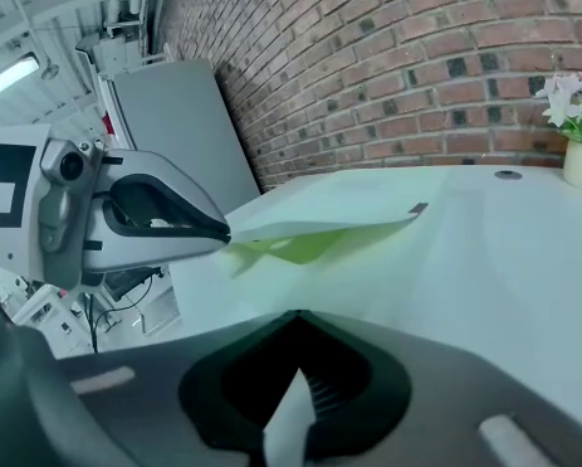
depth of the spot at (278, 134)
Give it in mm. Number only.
802
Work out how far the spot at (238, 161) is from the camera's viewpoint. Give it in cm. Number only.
96.7
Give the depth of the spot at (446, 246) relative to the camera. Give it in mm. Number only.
189
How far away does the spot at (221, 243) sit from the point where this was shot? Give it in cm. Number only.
13.3
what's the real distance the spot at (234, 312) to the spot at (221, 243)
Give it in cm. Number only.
12.2
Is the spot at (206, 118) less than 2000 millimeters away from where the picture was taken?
yes
